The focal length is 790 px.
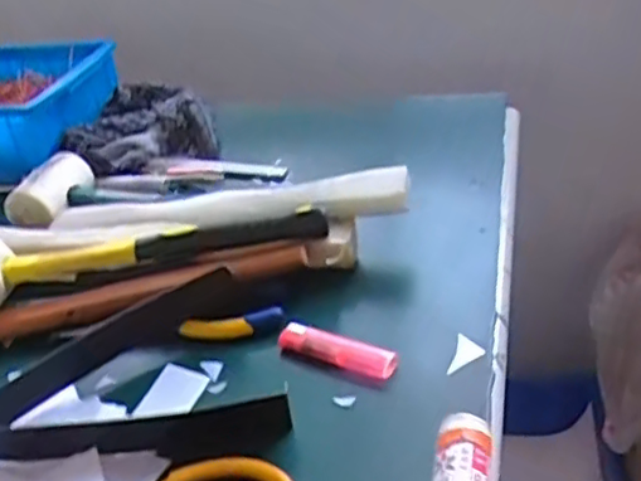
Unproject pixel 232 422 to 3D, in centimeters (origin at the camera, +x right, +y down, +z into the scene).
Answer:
(-4.9, 10.2, 44.2)

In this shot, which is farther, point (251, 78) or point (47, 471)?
point (251, 78)

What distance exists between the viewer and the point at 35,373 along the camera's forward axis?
51.8 centimetres

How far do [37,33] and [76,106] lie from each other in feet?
1.349

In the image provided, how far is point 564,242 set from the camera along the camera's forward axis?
117.6 cm

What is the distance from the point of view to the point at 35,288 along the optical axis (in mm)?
601

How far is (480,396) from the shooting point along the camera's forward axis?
463 mm

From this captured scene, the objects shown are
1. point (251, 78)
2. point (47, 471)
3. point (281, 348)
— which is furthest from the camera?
point (251, 78)

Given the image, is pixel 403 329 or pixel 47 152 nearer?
pixel 403 329

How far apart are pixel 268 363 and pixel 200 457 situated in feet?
0.283

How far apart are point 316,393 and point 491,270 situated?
0.576ft

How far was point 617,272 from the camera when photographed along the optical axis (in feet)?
3.459

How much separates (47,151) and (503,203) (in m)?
0.434

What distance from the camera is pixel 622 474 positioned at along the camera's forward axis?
1105 millimetres

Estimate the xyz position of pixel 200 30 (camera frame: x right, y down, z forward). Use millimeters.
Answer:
(-153, -268, 1009)

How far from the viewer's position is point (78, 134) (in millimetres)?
765

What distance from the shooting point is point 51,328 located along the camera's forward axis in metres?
0.546

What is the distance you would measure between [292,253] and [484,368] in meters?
0.157

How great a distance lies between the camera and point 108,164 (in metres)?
0.737

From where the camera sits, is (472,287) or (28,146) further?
(28,146)

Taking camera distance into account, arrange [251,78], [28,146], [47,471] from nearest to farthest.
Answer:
[47,471] < [28,146] < [251,78]

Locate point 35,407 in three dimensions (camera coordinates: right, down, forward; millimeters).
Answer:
(-178, 104, 492)

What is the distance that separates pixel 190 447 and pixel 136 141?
16.37 inches
